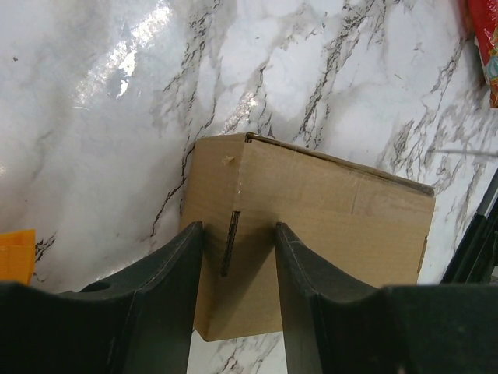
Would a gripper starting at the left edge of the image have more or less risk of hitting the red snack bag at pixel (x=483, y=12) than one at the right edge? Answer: less
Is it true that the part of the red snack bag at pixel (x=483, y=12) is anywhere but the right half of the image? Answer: no
